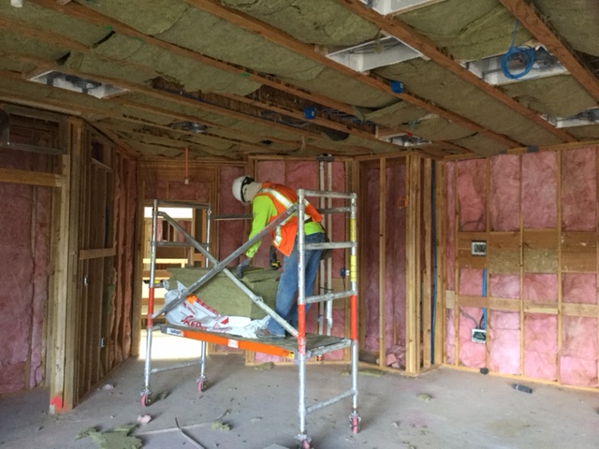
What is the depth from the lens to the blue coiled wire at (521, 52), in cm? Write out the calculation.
Edges: (517, 21), (500, 69)
Physical size across the view ≈ 29.2 cm
Size in the image = √((517 - 500)² + (69 - 21)²) = 51 px
Focal length ≈ 480 px
Distance = focal length × physical size / size in the image = 480 × 29.2 / 51 = 274.8 cm
